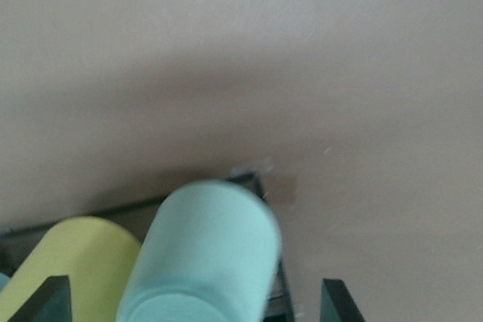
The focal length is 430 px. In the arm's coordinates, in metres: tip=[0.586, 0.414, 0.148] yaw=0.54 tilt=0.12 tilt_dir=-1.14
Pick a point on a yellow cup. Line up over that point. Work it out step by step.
Yellow cup: at (91, 250)
Spot straight below the gripper: (202, 268)
Offset right in the picture ≈ -0.060 m
Offset up in the picture ≈ -0.012 m (measured parallel to the ground, though from here the point appears above the landing spot)
Picture right, in the arm's axes = (cos(yaw), sin(yaw)) = (cos(0.54), sin(0.54)) = (0.858, 0.514)
Picture up, in the arm's axes = (-sin(yaw), cos(yaw)) = (-0.514, 0.858)
Move = offset right · picture right + offset up · picture up = -0.060 · (0.858, 0.514) + (-0.012) · (-0.514, 0.858) = (-0.045, -0.041) m
Goal = tip + move = (0.586, 0.414) + (-0.045, -0.041) = (0.541, 0.373) m
Distance to move = √((-0.045)² + (-0.041)²) = 0.061 m
Lined up already (within 0.02 m)? 0.061 ≥ 0.02, so no
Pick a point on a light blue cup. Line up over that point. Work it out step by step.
Light blue cup: at (192, 308)
Spot straight below the gripper: (202, 268)
Offset right in the picture ≈ -0.004 m
Offset up in the picture ≈ -0.012 m
Picture right, in the arm's axes = (cos(yaw), sin(yaw)) = (cos(0.54), sin(0.54)) = (0.858, 0.514)
Picture up, in the arm's axes = (-sin(yaw), cos(yaw)) = (-0.514, 0.858)
Move = offset right · picture right + offset up · picture up = -0.004 · (0.858, 0.514) + (-0.012) · (-0.514, 0.858) = (0.003, -0.012) m
Goal = tip + move = (0.586, 0.414) + (0.003, -0.012) = (0.589, 0.402) m
Distance to move = √(0.003² + (-0.012)²) = 0.012 m
Lined up already (within 0.02 m)? 0.012 < 0.02, so yes
